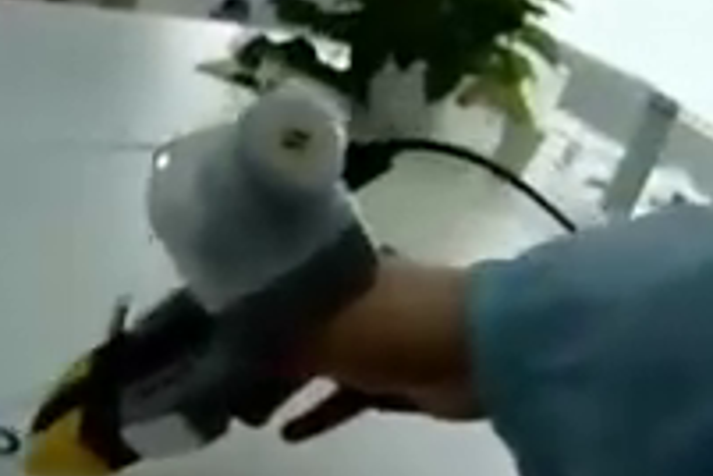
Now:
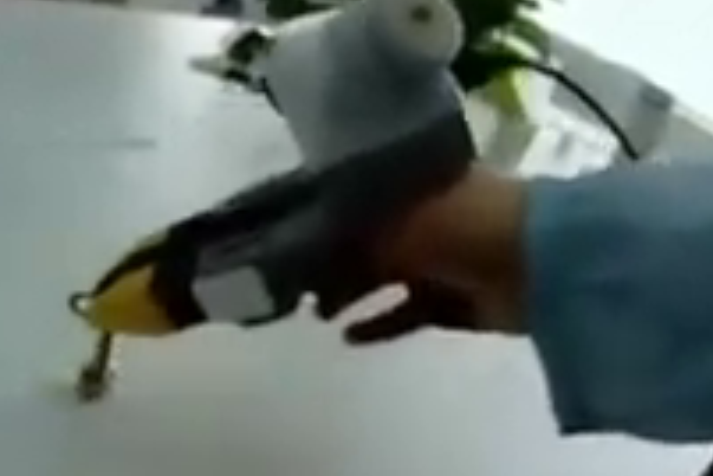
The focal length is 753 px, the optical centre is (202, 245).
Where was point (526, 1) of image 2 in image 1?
[534, 8]
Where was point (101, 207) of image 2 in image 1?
[106, 208]
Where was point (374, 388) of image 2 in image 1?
hidden
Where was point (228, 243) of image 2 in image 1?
moved
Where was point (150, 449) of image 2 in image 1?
hidden
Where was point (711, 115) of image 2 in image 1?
out of view
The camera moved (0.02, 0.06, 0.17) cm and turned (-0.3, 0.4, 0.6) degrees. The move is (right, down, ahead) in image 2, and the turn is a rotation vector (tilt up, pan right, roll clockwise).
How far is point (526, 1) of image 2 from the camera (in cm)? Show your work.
In image 1: (534, 8)
Lens distortion: too large to triangulate
Depth ~ 98.4 cm
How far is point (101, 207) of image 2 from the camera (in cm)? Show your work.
In image 1: (106, 208)
Lens distortion: small
Corrected for the turn = (106, 208) rotated by (0.3, -0.4, -0.6) degrees = (100, 205)
Disparity in y = 205 - 207 = -2 px, too small to triangulate
Depth ~ 59.2 cm
